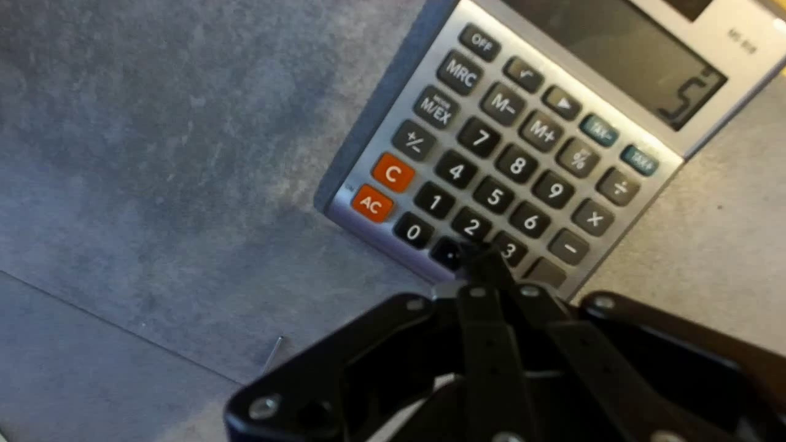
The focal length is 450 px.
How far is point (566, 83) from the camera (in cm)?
16.1
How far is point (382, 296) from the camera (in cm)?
19.5
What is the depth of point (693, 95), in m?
0.16
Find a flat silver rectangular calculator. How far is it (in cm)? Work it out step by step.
Location: (543, 131)
Edges: (411, 30), (667, 181)
Apparent size = sqrt((667 - 411)**2 + (181 - 30)**2) = 297 px
Physical size ~ 11.2 cm
Depth = focal length * physical size / apparent size = 450 * 11.2 / 297 = 17.0 cm
